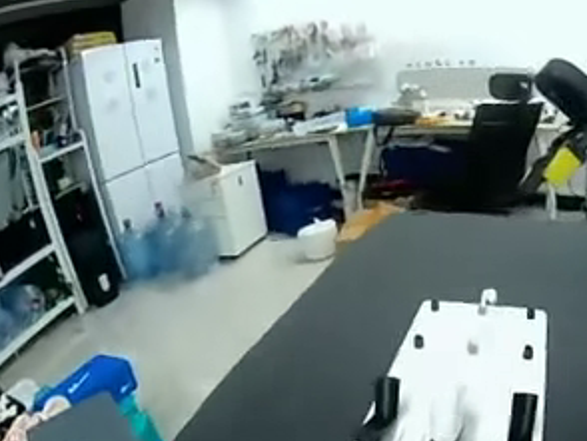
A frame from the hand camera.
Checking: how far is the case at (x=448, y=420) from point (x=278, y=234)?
10.1 ft
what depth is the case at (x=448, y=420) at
0.9 ft
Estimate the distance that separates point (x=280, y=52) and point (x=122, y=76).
4.5 ft
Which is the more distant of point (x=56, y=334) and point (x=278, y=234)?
Point (x=278, y=234)
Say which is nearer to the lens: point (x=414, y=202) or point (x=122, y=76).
Point (x=414, y=202)
